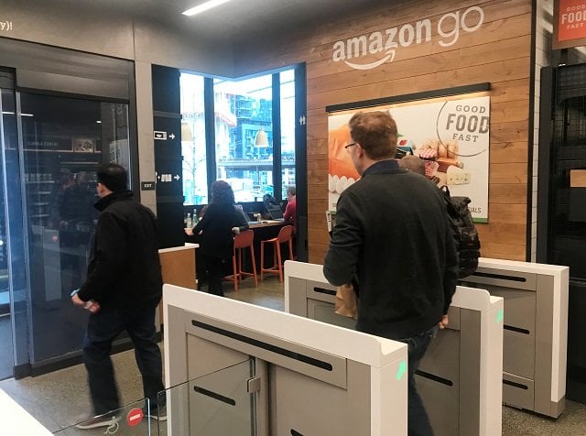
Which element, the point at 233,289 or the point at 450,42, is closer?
the point at 450,42

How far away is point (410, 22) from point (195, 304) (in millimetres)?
2865

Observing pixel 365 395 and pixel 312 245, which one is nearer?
pixel 365 395

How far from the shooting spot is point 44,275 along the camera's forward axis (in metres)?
3.88

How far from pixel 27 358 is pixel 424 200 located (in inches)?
133

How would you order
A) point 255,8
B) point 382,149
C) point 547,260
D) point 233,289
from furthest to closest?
point 233,289
point 255,8
point 547,260
point 382,149

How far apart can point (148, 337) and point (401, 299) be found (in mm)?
1755

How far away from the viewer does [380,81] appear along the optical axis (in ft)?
13.1

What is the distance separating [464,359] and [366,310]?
0.70 m

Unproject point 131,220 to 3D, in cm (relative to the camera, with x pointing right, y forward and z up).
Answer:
(-89, 275, -1)

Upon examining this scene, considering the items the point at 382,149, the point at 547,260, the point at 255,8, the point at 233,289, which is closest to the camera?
the point at 382,149

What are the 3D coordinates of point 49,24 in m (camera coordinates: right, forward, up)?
(-1.84, 3.77, 1.47)

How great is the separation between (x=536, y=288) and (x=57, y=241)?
3.48 metres

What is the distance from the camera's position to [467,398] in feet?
7.24

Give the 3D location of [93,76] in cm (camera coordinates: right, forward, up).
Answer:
(-162, 405, 115)

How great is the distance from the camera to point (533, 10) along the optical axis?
319 centimetres

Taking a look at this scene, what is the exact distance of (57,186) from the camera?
154 inches

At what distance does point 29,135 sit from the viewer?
375 cm

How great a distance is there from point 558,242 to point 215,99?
6.01 m

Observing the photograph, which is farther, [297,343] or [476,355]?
[476,355]

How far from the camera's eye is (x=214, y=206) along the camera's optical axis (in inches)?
210

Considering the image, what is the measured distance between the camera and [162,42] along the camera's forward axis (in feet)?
14.8

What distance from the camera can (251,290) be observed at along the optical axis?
6426 mm
